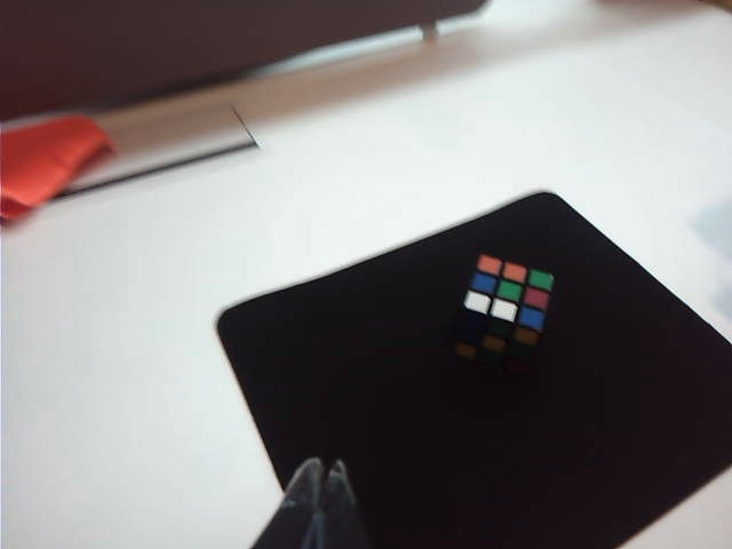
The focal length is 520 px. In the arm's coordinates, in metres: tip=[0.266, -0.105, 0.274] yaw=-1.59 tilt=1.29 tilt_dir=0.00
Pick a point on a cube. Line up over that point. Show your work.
Cube: at (507, 307)
Where the gripper would land: below the picture
Offset right in the picture ≈ 0.096 m
Offset up in the picture ≈ 0.208 m
Picture right, in the arm's axes = (cos(yaw), sin(yaw)) = (cos(-1.59), sin(-1.59)) = (-0.019, -1.000)
Picture up, in the arm's axes = (-sin(yaw), cos(yaw)) = (1.000, -0.019)
Move = offset right · picture right + offset up · picture up = 0.096 · (-0.019, -1.000) + 0.208 · (1.000, -0.019) = (0.206, -0.100) m
Target = tip + move = (0.266, -0.105) + (0.206, -0.100) = (0.472, -0.205) m
Length of the move = √(0.206² + (-0.100)²) = 0.229 m
Lined up already (within 0.02 m)? 0.229 ≥ 0.02, so no
